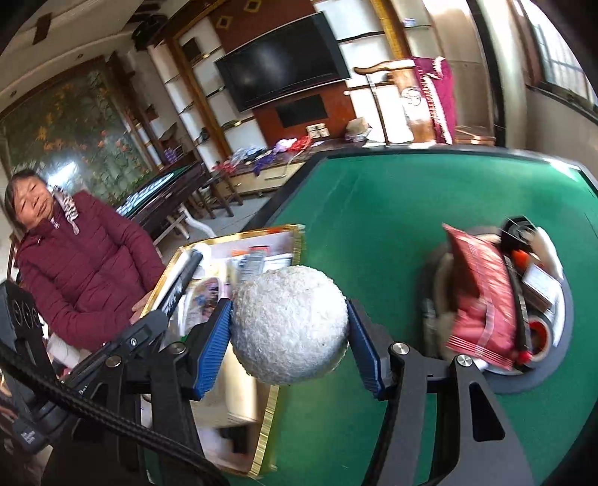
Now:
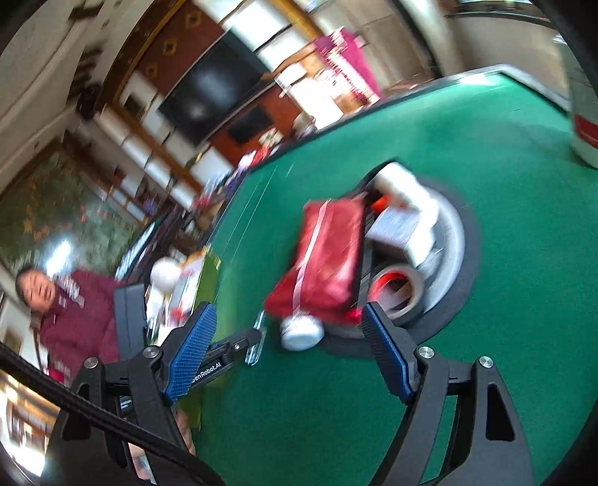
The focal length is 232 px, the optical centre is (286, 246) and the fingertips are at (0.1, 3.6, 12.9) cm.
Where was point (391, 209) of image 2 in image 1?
[535, 265]
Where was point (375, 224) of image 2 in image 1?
[528, 275]
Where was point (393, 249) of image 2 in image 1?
[541, 302]
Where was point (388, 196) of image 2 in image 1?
[531, 252]
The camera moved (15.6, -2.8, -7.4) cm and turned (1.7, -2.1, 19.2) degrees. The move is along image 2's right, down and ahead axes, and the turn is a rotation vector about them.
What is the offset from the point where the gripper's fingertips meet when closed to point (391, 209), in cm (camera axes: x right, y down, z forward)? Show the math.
Match in image 1: (535, 265)
Lens distortion: too large to triangulate
Depth: about 18.8 cm
Right of the camera: about 9.3 cm
Down from the camera: about -3.3 cm
Offset = (right, down, depth) - fingertips = (9.3, -3.3, 18.8) - (0.1, 3.6, 12.9) = (9.2, -6.9, 5.9) cm
Between the fingers? no
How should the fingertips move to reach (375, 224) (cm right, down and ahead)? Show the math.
Match in image 1: (528, 275)
Lens distortion: too large to triangulate
Depth: about 19.0 cm
Right of the camera: about 7.7 cm
Down from the camera: about -1.8 cm
Offset = (right, down, depth) - fingertips = (7.7, -1.8, 19.0) - (0.1, 3.6, 12.9) = (7.6, -5.4, 6.1) cm
Between the fingers? no
